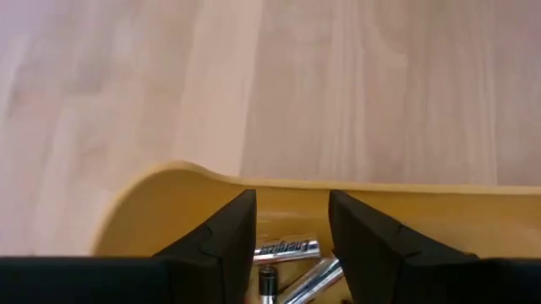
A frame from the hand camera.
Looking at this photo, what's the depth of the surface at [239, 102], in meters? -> 0.17
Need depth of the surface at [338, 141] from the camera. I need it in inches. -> 6
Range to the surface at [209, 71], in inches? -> 7
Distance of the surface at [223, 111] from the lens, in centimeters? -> 18
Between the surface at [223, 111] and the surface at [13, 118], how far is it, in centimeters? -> 16
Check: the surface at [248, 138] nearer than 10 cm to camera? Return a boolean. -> False
